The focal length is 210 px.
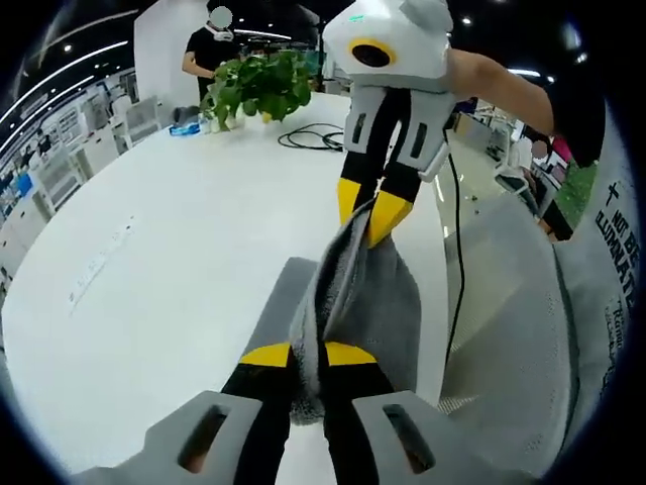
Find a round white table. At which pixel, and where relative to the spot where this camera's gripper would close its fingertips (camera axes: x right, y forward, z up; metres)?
[173,243], offset (-0.236, 0.177, 0.055)

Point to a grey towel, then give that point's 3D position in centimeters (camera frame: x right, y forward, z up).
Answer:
(348, 293), at (2.1, 13.5, -3.1)

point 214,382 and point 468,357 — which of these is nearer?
point 214,382

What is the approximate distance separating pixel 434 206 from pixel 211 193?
493mm

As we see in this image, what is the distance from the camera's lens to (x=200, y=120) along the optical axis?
0.616 metres

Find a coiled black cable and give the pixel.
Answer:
[313, 135]

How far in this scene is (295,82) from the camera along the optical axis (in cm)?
50.1

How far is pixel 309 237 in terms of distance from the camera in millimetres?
334

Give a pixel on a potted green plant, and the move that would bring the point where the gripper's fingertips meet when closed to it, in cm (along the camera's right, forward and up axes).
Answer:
(256, 90), offset (-17.0, 36.5, 50.6)

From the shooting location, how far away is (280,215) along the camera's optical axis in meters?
0.363

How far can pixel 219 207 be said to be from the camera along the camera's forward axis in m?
0.367

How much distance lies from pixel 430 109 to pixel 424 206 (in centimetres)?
36.1

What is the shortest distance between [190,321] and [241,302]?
0.243 feet

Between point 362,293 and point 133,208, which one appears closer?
point 362,293

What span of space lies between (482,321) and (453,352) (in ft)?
0.197

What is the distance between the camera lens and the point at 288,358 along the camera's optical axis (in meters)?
0.088

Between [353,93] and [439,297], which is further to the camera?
[439,297]

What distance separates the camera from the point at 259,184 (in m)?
0.423

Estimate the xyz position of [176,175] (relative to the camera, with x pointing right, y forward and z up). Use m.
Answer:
(-0.358, 0.443, 0.181)

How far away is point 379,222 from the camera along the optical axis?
147 millimetres

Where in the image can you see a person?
[213,46]

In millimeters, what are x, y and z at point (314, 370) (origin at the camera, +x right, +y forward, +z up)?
(-1, 87, -58)
